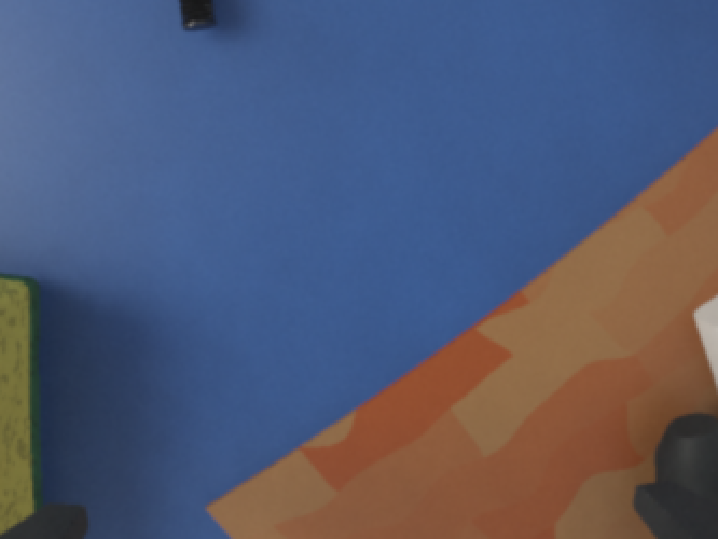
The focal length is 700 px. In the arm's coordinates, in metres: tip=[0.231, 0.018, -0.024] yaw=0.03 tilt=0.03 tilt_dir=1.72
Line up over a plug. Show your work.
Plug: at (695, 466)
Going straight down, the gripper lands at: (356, 441)
Offset right in the image: about 0.081 m
Offset up in the image: about -0.006 m
Image right, in the arm's axes = (cos(yaw), sin(yaw)) = (cos(0.03), sin(0.03)) = (1.000, 0.030)
Image up, in the arm's axes = (-sin(yaw), cos(yaw)) = (-0.030, 1.000)
Move = offset right * image right + offset up * image up = 0.081 * (1.000, 0.030) + (-0.006) * (-0.030, 1.000) = (0.081, -0.004) m
Target = tip + move = (0.231, 0.018) + (0.081, -0.004) = (0.312, 0.014) m
Length of the move = sqrt(0.081^2 + (-0.004)^2) = 0.081 m
Lined up before the move (within 0.02 m)? 0.081 >= 0.02, so no
